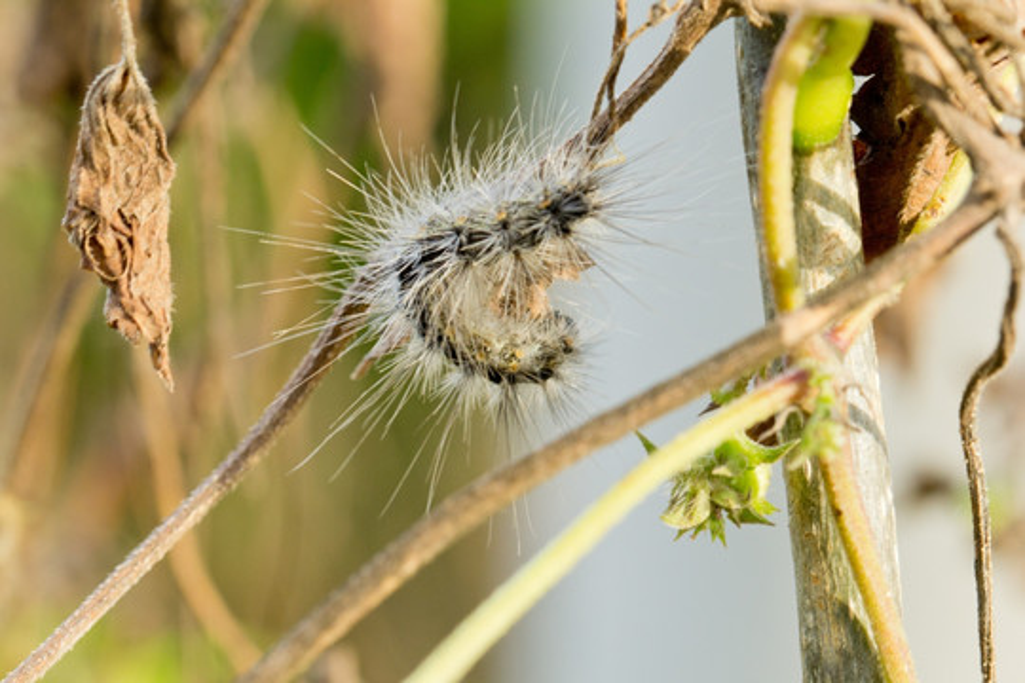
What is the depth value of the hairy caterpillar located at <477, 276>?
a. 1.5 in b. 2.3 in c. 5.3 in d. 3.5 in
c.
